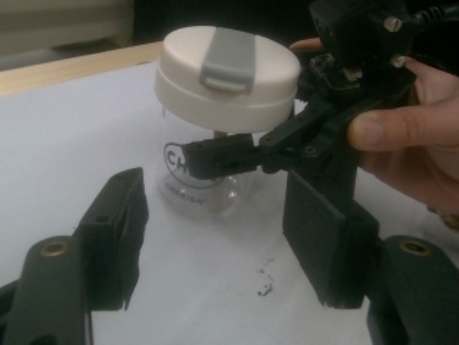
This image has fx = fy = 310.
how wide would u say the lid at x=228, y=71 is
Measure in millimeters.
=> It's about 75 millimetres across.
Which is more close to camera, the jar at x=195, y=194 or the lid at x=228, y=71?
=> The lid is nearer the lens.
